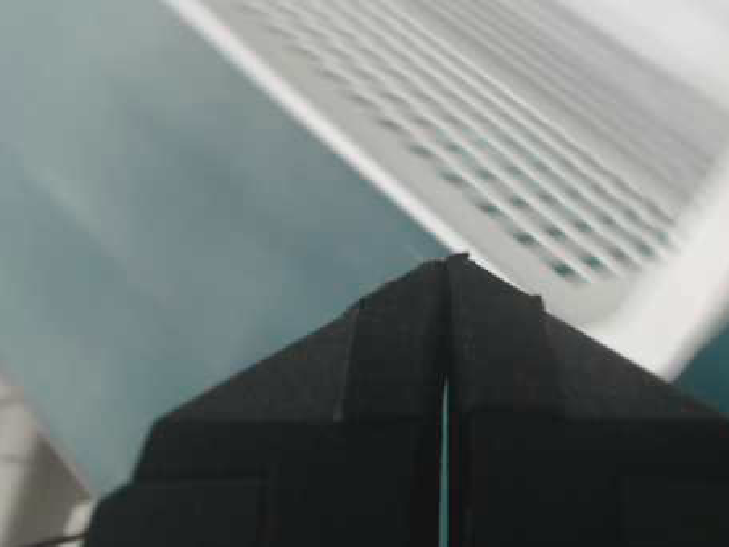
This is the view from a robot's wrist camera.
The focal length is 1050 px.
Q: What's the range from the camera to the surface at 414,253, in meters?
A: 0.455
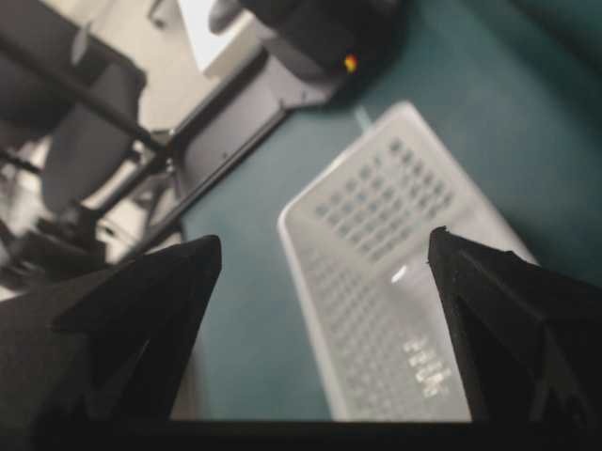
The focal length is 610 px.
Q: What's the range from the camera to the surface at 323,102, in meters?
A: 0.711
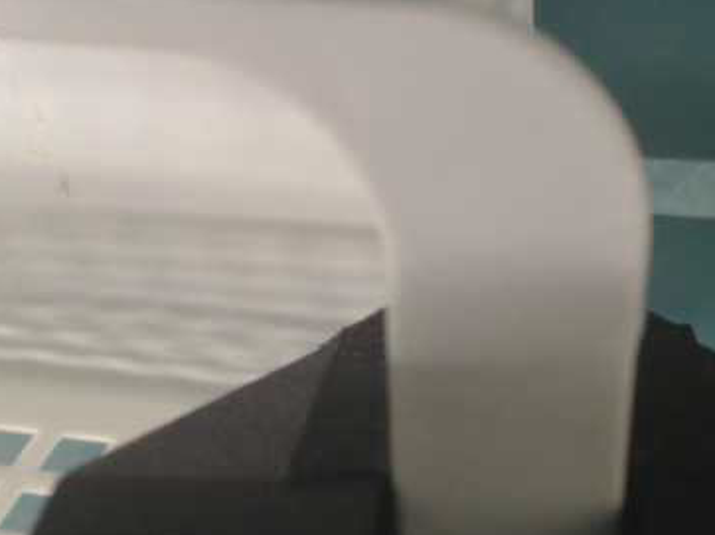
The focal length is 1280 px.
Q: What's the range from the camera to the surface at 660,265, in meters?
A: 0.235
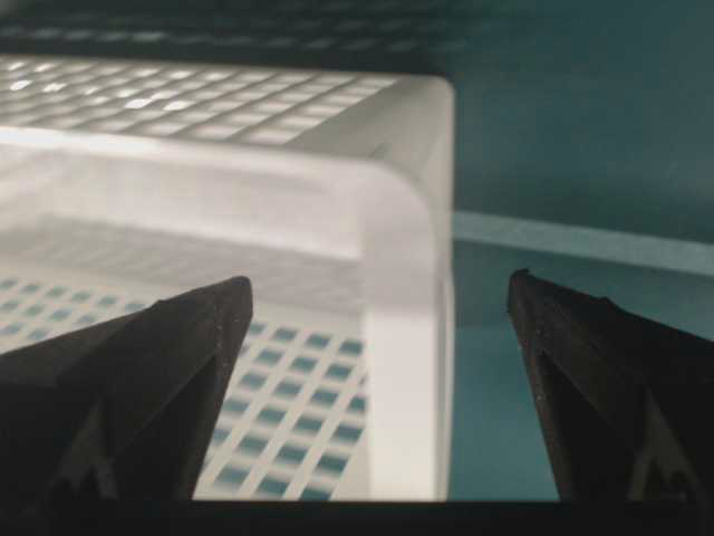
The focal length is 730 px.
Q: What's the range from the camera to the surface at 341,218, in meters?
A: 0.296
